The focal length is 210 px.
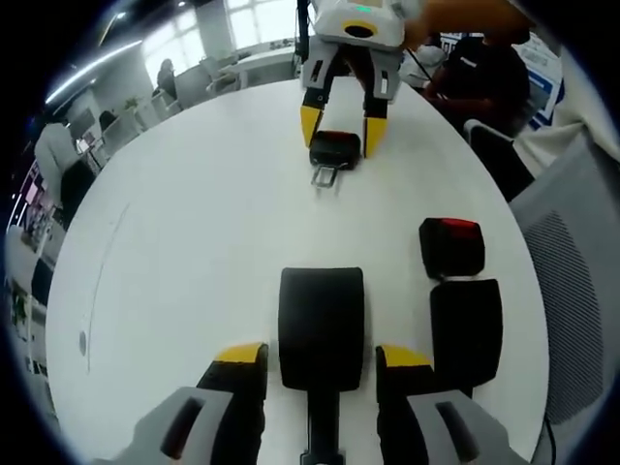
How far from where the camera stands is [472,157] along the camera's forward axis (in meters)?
0.21

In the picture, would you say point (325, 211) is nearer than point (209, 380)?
No

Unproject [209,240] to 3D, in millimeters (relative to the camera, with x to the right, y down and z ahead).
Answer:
(-101, -6, 173)

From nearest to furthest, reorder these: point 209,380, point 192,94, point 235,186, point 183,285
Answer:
point 209,380
point 183,285
point 235,186
point 192,94

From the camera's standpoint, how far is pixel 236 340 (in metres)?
0.13

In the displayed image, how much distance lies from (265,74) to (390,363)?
8.932ft

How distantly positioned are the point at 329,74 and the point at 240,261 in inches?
7.99

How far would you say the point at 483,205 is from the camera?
0.565ft

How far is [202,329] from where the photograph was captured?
0.13 metres

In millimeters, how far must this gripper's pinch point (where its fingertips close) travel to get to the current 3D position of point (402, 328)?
55

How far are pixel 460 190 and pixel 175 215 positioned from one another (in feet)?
1.07

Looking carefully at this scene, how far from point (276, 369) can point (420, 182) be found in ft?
0.71

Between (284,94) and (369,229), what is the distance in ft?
1.29

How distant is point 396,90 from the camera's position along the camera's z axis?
0.511ft

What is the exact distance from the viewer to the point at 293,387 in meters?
0.09

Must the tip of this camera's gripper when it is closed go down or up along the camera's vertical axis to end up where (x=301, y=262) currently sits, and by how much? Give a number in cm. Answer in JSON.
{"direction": "up", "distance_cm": 4.7}

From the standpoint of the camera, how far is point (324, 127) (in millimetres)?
258

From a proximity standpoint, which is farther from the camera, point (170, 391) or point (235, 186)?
point (235, 186)

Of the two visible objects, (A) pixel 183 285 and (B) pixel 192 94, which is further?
(B) pixel 192 94

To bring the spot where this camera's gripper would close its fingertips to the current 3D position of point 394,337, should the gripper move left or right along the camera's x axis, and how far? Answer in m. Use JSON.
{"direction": "right", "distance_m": 0.048}

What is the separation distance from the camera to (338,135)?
0.655 ft

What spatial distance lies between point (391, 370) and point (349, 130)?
0.28 metres

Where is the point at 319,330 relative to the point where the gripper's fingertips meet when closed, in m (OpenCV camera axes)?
(-0.003, -0.015, -0.015)

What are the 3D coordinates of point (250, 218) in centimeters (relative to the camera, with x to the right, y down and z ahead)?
(-6.3, -2.6, 18.1)

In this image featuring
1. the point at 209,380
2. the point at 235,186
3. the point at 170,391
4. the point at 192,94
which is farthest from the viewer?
the point at 192,94

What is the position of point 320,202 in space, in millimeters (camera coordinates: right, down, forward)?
(1, -40, 183)

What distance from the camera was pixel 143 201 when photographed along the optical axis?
0.727ft
